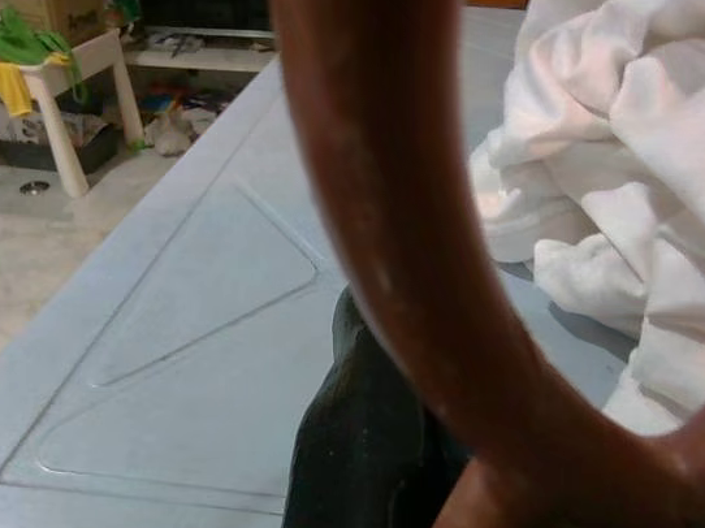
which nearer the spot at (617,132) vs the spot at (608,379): The spot at (617,132)
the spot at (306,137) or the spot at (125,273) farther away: The spot at (125,273)
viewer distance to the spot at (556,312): 179mm
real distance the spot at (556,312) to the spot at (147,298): 141mm
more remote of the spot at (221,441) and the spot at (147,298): The spot at (147,298)
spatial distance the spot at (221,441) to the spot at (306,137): 108mm
